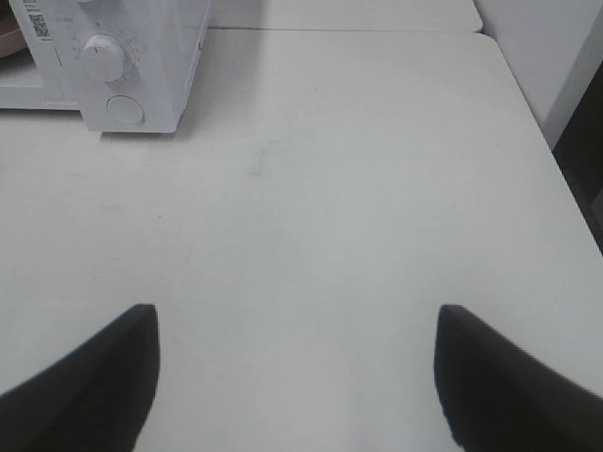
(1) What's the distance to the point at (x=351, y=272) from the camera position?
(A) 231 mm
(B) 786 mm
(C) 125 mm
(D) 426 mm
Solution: D
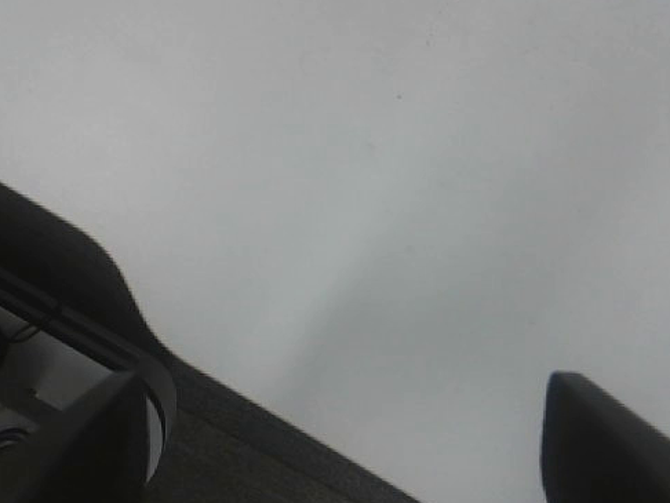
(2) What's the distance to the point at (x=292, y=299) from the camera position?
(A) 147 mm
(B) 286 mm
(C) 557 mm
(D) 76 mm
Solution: B
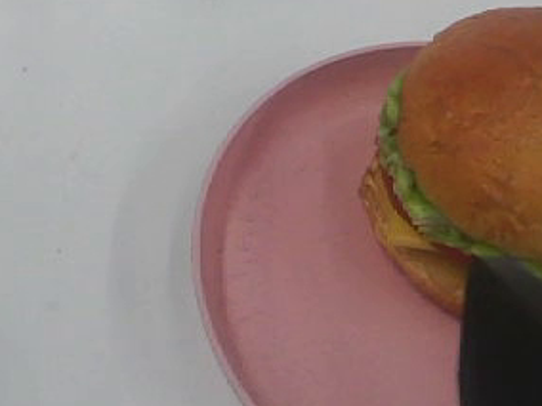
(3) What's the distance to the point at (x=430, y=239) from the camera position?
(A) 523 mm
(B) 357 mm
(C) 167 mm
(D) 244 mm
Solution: B
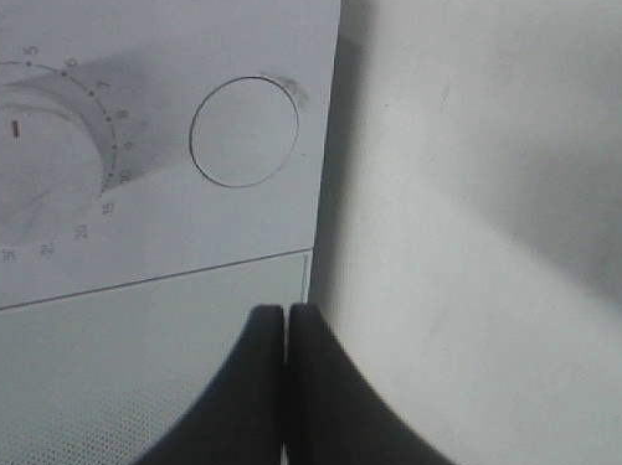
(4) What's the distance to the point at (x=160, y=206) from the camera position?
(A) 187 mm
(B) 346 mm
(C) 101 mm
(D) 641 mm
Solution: A
